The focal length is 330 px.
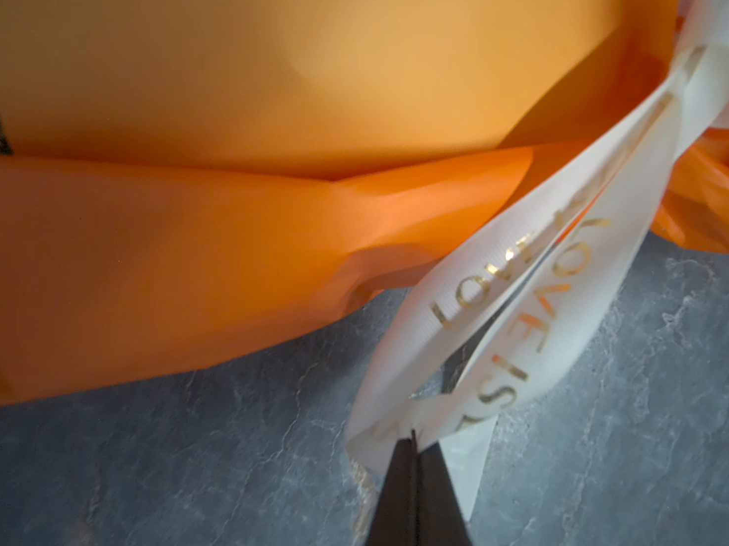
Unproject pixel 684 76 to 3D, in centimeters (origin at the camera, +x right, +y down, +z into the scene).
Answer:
(8.8, -5.1, 8.0)

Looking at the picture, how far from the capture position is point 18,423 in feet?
0.510

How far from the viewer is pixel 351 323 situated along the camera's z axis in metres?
0.150

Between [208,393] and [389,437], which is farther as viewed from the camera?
[208,393]

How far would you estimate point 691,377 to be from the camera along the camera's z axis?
14.7 centimetres

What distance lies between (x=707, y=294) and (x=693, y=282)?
0.40 inches

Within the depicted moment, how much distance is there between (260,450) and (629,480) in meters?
0.174

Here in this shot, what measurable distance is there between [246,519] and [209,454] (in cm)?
3.1

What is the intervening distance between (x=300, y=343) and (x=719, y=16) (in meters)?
0.168

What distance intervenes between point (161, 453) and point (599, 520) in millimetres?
200

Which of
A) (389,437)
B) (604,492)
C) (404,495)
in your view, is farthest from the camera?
(604,492)

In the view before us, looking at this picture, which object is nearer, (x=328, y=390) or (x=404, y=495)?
(x=404, y=495)

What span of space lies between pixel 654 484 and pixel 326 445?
160 millimetres

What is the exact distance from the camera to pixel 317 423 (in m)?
0.152

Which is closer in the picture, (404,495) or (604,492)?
(404,495)

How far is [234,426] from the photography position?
15.3 cm

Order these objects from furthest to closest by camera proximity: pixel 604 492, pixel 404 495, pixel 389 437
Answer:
pixel 604 492, pixel 389 437, pixel 404 495

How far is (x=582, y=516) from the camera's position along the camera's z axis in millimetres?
149

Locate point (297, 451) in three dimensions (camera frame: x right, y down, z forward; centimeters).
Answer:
(-2.8, 7.2, 15.2)

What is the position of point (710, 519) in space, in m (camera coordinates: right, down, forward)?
(0.174, 0.117, 0.148)

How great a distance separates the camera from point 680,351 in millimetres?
146

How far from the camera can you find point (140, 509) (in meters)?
0.155

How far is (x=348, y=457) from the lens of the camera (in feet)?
0.497
